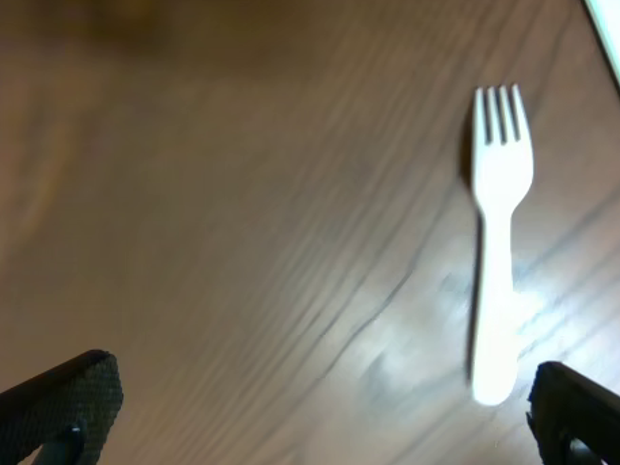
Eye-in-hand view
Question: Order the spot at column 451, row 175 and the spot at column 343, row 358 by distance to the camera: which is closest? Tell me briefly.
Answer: The spot at column 451, row 175, I think.

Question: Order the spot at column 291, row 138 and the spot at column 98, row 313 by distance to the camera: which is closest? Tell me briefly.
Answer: The spot at column 291, row 138, I think.

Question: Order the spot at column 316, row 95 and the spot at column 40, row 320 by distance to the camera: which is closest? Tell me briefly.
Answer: The spot at column 316, row 95, I think.

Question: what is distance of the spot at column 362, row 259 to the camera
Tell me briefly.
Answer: 21.6 centimetres, roughly.

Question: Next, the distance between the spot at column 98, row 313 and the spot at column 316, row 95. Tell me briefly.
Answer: About 15.7 centimetres apart.

